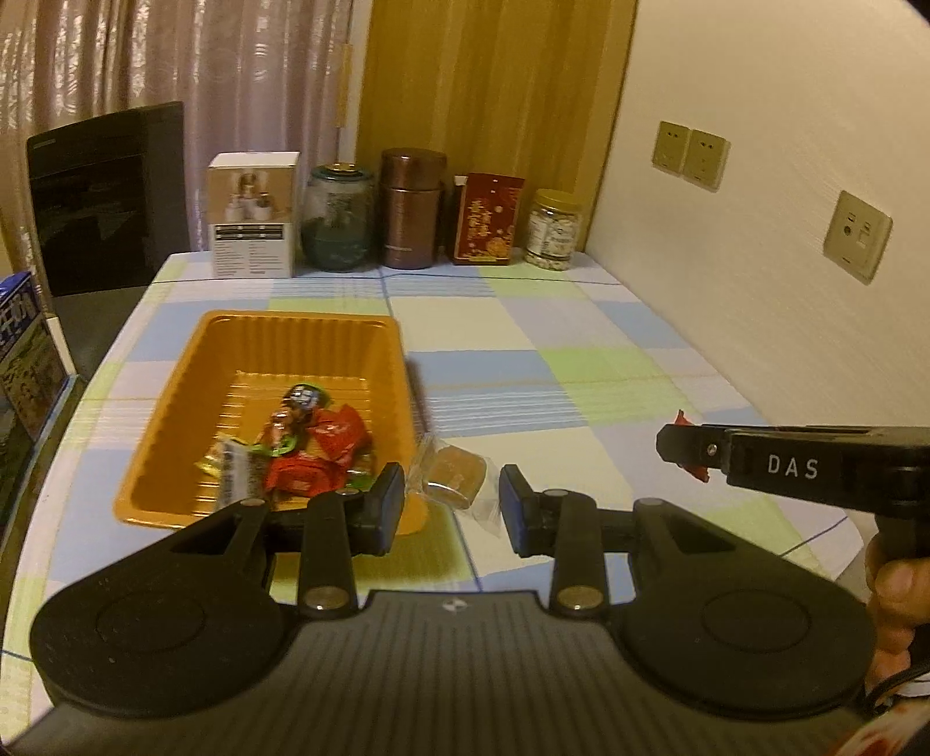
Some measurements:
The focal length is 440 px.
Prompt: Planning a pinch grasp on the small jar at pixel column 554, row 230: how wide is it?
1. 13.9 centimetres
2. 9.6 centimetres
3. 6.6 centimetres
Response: 2.

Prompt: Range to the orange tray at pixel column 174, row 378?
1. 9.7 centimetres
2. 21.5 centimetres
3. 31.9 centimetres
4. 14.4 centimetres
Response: 3.

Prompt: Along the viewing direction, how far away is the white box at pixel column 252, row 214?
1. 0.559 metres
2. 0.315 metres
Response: 1.

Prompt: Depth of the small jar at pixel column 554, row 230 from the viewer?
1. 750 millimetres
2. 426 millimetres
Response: 1.

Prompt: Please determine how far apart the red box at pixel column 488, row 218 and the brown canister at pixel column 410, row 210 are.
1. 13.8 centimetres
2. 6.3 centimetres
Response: 1.

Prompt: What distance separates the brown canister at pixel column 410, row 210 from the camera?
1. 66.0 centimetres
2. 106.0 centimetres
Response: 1.

